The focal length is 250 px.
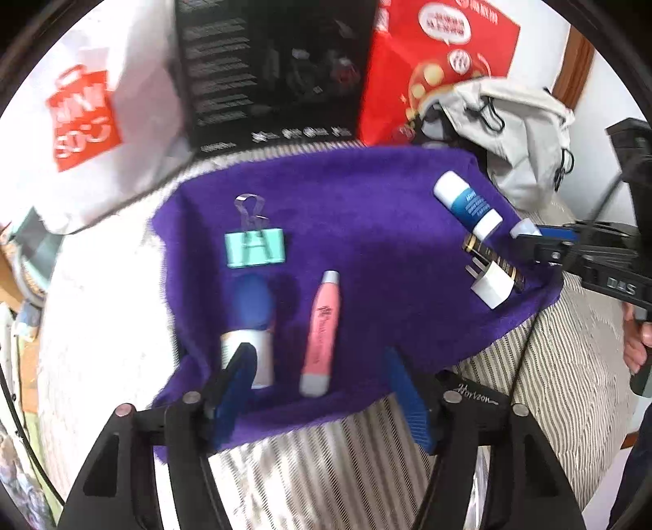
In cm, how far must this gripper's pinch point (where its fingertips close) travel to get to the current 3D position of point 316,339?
2.3

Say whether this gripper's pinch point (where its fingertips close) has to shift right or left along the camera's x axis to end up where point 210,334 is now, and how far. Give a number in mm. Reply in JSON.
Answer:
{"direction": "left", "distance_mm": 71}

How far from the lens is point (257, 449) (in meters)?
0.13

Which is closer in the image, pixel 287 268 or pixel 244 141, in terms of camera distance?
pixel 287 268

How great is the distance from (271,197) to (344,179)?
0.08 meters

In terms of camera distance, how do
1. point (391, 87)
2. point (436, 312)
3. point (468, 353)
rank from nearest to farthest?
point (468, 353)
point (436, 312)
point (391, 87)

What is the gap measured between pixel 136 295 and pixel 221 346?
4.22 inches

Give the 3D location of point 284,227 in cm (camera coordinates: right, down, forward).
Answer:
(-3.2, -4.7, 21.0)

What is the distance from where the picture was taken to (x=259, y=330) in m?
0.14

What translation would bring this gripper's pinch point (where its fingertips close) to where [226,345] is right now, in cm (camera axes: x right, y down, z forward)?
(-5.5, 0.2, 0.5)

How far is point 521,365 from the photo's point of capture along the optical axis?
0.535ft

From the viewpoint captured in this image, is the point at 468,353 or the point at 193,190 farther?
the point at 193,190

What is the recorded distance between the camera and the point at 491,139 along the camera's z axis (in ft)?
0.67

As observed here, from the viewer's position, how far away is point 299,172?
0.22m

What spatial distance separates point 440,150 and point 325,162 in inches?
5.87

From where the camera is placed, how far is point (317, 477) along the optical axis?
0.12 meters

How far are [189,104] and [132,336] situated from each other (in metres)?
0.24

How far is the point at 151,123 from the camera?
171 mm

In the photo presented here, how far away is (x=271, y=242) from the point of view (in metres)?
0.18

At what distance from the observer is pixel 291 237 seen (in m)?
0.20

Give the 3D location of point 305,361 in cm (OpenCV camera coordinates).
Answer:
(-1.1, 5.1, 15.7)

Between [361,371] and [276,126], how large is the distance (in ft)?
0.91

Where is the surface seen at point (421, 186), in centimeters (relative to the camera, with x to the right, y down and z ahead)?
(11.2, -10.8, 25.2)

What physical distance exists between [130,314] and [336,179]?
232mm

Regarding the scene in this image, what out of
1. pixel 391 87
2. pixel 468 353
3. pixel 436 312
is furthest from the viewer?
pixel 391 87

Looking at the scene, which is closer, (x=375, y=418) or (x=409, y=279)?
(x=375, y=418)

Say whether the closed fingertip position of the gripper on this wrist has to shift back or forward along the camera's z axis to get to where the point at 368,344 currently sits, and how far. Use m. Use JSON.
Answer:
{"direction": "forward", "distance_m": 0.034}
